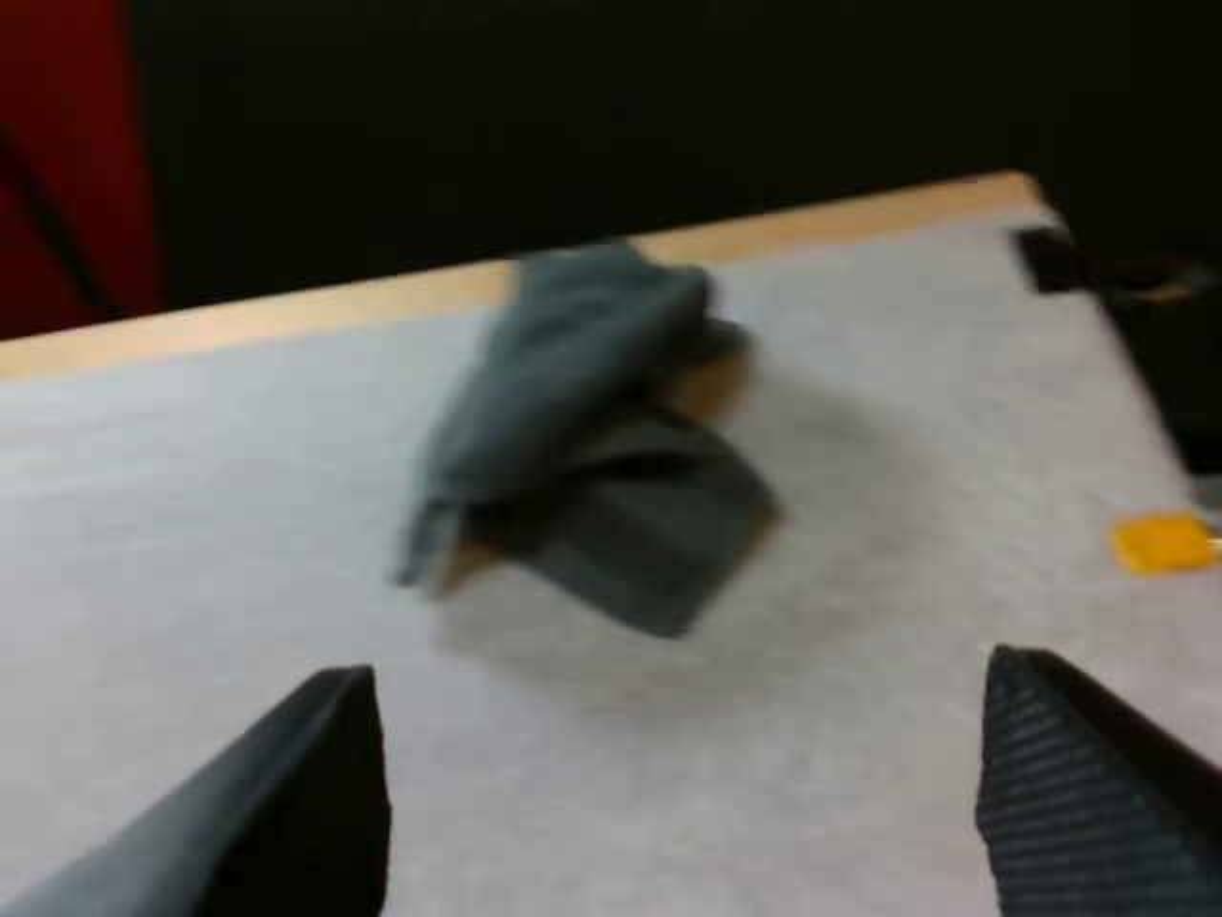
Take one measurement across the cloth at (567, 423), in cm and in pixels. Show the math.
Real span ≈ 13.0 cm
Opposite edges: (458, 400), (741, 461)
Span in pixels = √((741 - 458)² + (461 - 400)²) = 289 px
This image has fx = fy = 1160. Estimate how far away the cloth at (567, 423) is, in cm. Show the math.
Depth = focal length × real span / span in pixels = 1160 × 13.0 / 289 = 52.2 cm
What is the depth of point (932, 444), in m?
0.506
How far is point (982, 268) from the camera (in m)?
0.601
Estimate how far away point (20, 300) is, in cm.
129.9
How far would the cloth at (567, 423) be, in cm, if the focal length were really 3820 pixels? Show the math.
Depth = focal length × real span / span in pixels = 3820 × 13.0 / 289 = 171.8 cm
